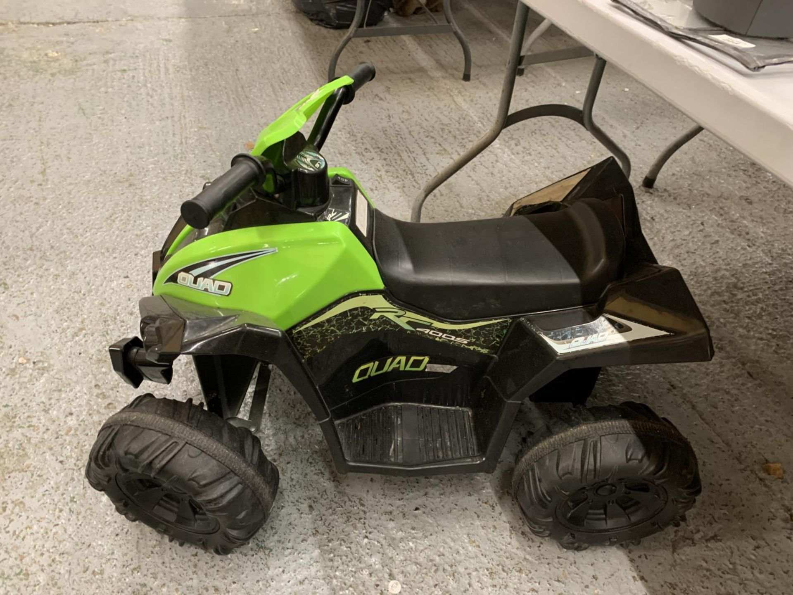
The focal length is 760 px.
1. What's your best estimate of how long the ride-on quad bike at (400,345) is?
[1] 104.7cm
[2] 45.7cm
[3] 69.2cm
[4] 158.5cm
[3] 69.2cm
2. Quick check: how far is the green body panel at (279,272) from the black plastic seat at (501,260)?
[1] 25.8cm
[2] 46.5cm
[1] 25.8cm
3. which is nearer, the black plastic seat or the black handlebar grip at (221,191)
[1] the black plastic seat
[2] the black handlebar grip
[2] the black handlebar grip
4. Estimate the physical length of the rf 400s decal at (396,320) from the picture.
[1] 147.4cm
[2] 24.4cm
[3] 44.5cm
[4] 81.0cm
[2] 24.4cm
5. Do you know how wide the ride-on quad bike at (400,345) is?
[1] 47.1cm
[2] 23.0cm
[3] 11.2cm
[1] 47.1cm
6. Say how far the black handlebar at (261,167) is from the ride-on quad bike at (400,345).
[1] 18.5cm
[2] 30.0cm
[2] 30.0cm
